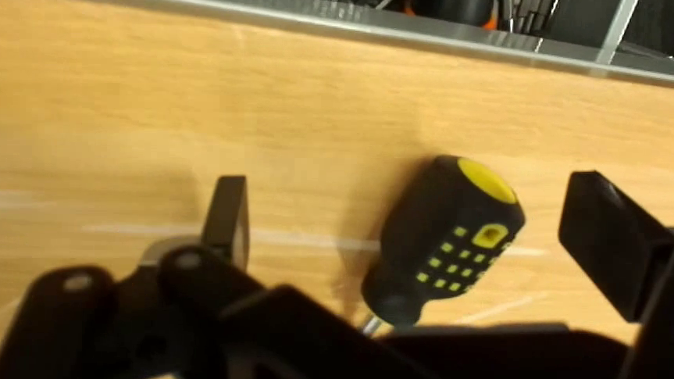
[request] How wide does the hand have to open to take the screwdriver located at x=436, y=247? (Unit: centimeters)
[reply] That'd be about 3.9 centimeters.
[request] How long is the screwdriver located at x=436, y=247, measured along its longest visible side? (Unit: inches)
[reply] Looks like 2.6 inches.
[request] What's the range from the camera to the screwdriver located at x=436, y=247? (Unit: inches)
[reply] Approximately 7.3 inches.
